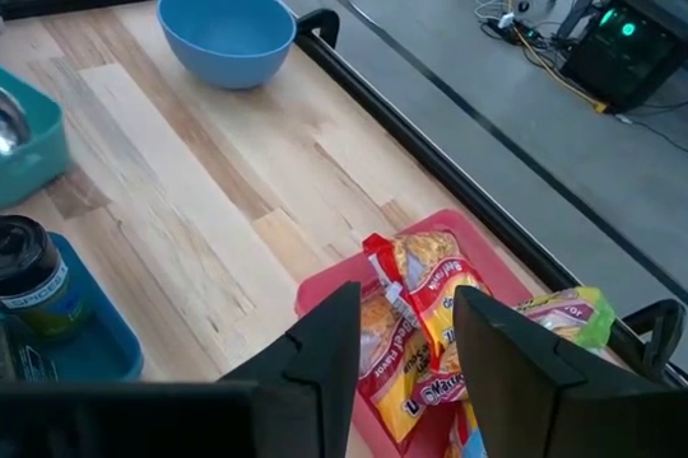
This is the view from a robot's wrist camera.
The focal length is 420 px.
- From the camera's view, a person staring at the red-and-yellow food packet at column 394, row 354 hears 'look at the black-lidded jar'. Which way do they turn, left or right?
- left
- From the camera's view, to which side is the black-lidded jar displaced from the gripper, left or right?
- left
- Ranked by vertical place in the image, with rank 1 nearest the top edge, which of the red-and-yellow food packet at column 394, row 354 or the black-lidded jar has the higher-numbered rank?
- the red-and-yellow food packet
